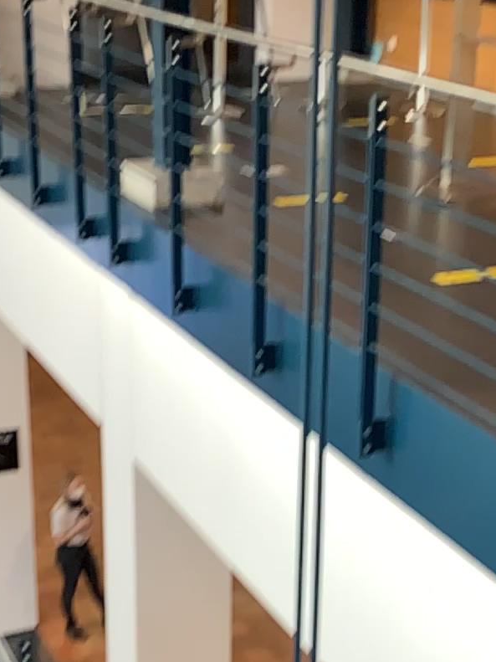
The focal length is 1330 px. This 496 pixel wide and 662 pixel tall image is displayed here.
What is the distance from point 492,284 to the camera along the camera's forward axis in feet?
15.8

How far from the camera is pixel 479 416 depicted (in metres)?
4.26

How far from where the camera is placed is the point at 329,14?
2.61m

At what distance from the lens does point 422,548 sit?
4.39m

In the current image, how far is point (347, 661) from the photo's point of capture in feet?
16.1
